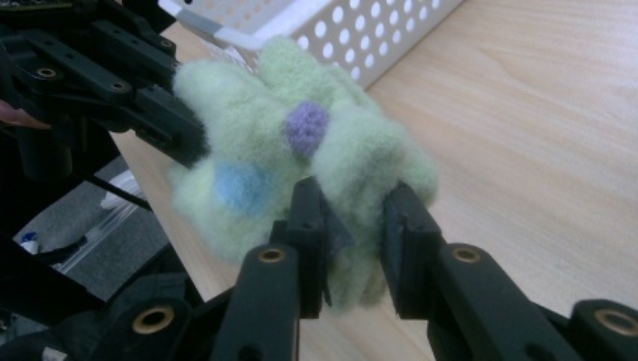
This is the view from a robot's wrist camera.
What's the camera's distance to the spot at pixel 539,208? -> Approx. 16.5 cm
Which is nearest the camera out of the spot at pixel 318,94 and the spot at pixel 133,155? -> The spot at pixel 318,94
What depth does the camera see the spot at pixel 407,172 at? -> Approx. 9.6 cm
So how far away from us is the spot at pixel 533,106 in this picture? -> Approx. 19.7 cm
